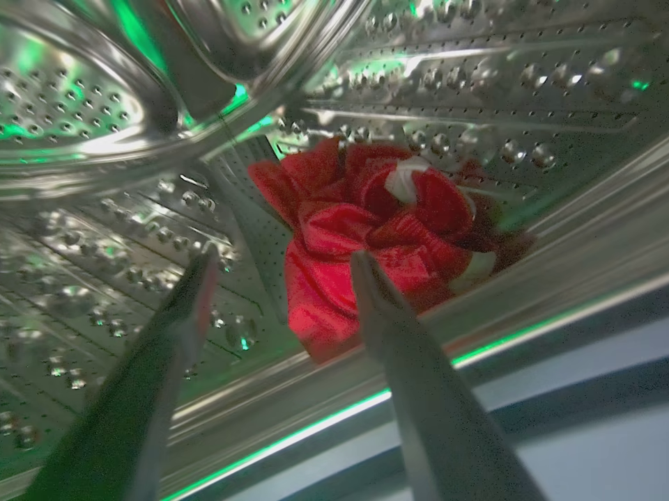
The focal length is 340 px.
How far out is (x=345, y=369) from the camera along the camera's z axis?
0.593 feet

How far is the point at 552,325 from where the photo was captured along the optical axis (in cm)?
13.8

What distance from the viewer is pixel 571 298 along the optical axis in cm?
14.0

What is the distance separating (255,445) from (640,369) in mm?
155

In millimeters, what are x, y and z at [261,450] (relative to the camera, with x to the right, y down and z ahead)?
(-35, 96, 162)

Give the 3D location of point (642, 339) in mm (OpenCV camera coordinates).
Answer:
(102, 30, 123)

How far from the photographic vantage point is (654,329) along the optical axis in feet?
0.398

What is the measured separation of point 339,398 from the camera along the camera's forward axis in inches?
6.78

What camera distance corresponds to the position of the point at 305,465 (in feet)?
0.527

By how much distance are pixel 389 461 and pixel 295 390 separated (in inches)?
2.13

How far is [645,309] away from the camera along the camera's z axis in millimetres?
123

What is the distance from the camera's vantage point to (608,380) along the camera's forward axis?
0.129m

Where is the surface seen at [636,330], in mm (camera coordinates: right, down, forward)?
(101, 27, 124)

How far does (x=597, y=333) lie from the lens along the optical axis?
13.1 cm

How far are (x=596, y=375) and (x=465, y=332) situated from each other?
4.5 cm

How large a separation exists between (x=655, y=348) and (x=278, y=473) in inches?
6.07

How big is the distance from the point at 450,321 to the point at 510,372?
31 mm

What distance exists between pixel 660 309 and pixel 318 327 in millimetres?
143
